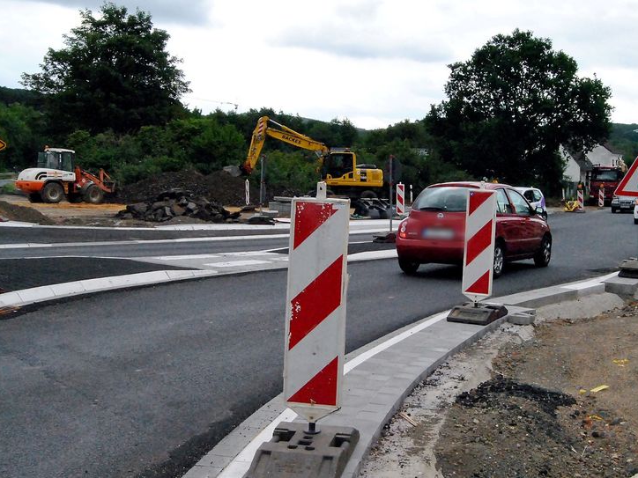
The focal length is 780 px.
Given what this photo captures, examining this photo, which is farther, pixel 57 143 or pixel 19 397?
pixel 57 143

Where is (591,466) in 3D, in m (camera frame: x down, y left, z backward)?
(1.37, -1.63, -4.67)

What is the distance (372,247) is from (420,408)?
14071 mm

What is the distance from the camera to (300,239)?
13.5 ft

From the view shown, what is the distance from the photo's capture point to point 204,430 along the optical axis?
518cm

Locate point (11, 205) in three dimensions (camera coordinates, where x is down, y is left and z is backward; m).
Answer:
(-1.21, 11.13, -27.94)

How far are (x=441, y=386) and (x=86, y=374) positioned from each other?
293 cm

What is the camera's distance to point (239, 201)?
147ft

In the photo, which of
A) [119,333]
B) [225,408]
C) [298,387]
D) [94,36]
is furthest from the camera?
[94,36]

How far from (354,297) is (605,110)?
2411 inches

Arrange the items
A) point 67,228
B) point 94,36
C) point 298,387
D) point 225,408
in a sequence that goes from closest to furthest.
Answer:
point 298,387 → point 225,408 → point 67,228 → point 94,36

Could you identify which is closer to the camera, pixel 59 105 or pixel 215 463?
pixel 215 463

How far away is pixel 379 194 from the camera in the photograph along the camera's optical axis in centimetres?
4604

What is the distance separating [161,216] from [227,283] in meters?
18.2

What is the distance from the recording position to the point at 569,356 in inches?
297

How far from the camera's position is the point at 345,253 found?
4182 millimetres

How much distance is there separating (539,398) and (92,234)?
18.9 meters

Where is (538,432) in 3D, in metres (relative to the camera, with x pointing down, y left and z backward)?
(1.27, -1.45, -5.12)

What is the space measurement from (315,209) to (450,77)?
6938cm

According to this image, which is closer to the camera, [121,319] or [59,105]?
[121,319]

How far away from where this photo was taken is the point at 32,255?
16478 mm

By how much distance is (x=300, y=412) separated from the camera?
428 centimetres

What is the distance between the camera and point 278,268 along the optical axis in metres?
14.3
